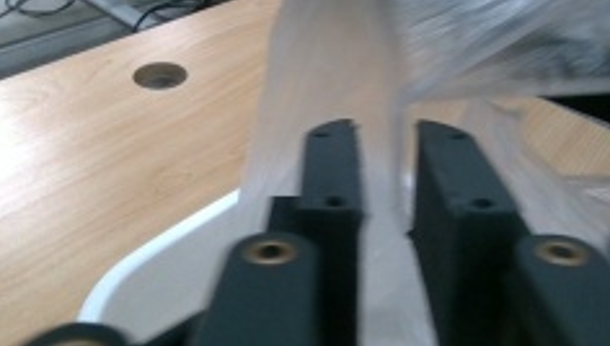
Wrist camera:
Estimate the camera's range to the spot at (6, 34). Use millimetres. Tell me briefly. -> Maybe 1850 mm.
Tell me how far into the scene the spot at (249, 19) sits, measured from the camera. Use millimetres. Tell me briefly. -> The spot at (249, 19) sits about 649 mm away.
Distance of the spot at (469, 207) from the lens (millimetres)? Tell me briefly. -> Approximately 75 mm.
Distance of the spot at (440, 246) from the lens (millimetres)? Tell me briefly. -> About 80 mm from the camera.
